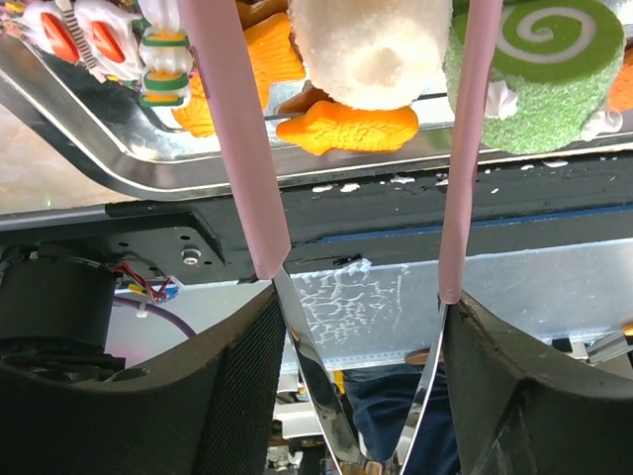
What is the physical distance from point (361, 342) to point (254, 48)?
49.2 centimetres

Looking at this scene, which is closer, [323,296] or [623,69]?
[623,69]

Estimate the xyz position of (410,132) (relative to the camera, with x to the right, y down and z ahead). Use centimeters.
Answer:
(4.3, -4.8, 19.0)

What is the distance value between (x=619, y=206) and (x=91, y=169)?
1.107 ft

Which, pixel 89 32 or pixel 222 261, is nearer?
pixel 89 32

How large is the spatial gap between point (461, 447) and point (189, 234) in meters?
0.219

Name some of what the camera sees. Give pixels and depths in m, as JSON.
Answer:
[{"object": "steel tray", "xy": [55, 129], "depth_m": 0.190}]

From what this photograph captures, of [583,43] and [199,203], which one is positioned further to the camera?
[199,203]

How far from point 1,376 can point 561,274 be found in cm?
45.5

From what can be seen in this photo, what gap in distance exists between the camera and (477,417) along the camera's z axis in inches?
3.83

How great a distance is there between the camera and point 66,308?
27.6 centimetres

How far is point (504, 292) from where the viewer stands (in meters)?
0.437

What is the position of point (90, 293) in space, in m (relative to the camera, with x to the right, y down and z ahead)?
(-0.145, 0.036, 0.292)

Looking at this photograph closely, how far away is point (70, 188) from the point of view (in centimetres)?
24.8

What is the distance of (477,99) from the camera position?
92mm

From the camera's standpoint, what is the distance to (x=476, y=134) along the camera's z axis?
9.6 centimetres

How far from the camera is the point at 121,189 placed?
230mm

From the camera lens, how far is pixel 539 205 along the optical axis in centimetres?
28.7
